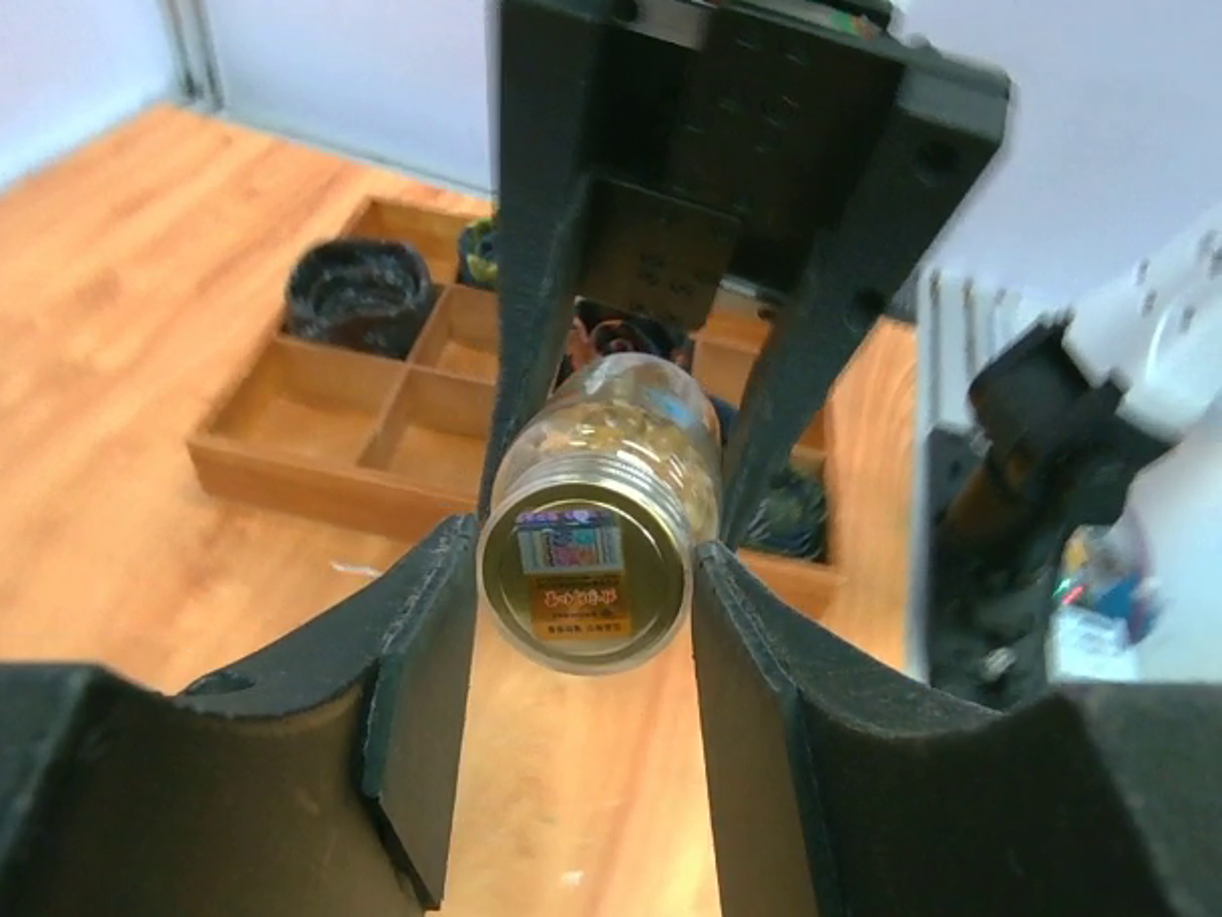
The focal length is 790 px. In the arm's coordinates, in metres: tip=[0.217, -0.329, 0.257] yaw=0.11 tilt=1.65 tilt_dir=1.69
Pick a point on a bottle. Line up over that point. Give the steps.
Bottle: at (607, 487)
Going straight down, the gripper lands at: (587, 547)
Offset right in the image: about 0.001 m
Offset up in the image: about -0.002 m
Image right, in the arm's axes = (cos(yaw), sin(yaw)) = (cos(0.11), sin(0.11)) = (0.994, 0.110)
Image up, in the arm's axes = (-sin(yaw), cos(yaw)) = (-0.110, 0.994)
Move = offset right * image right + offset up * image up = 0.001 * (0.994, 0.110) + (-0.002) * (-0.110, 0.994) = (0.001, -0.002) m
Goal = tip + move = (0.217, -0.329) + (0.001, -0.002) = (0.218, -0.331) m
Length of the move = sqrt(0.001^2 + (-0.002)^2) = 0.002 m
Lined up before moving (within 0.02 m)? 0.002 < 0.02, so yes
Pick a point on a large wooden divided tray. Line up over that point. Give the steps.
Large wooden divided tray: at (406, 437)
Going straight down, the gripper lands at: (587, 547)
Offset right in the image: about -0.085 m
Offset up in the image: about 0.248 m
Image right, in the arm's axes = (cos(yaw), sin(yaw)) = (cos(0.11), sin(0.11)) = (0.994, 0.110)
Image up, in the arm's axes = (-sin(yaw), cos(yaw)) = (-0.110, 0.994)
Move = offset right * image right + offset up * image up = -0.085 * (0.994, 0.110) + 0.248 * (-0.110, 0.994) = (-0.112, 0.237) m
Goal = tip + move = (0.217, -0.329) + (-0.112, 0.237) = (0.105, -0.092) m
Length of the move = sqrt((-0.112)^2 + 0.237^2) = 0.262 m
Lined up before moving (within 0.02 m)? 0.262 >= 0.02, so no
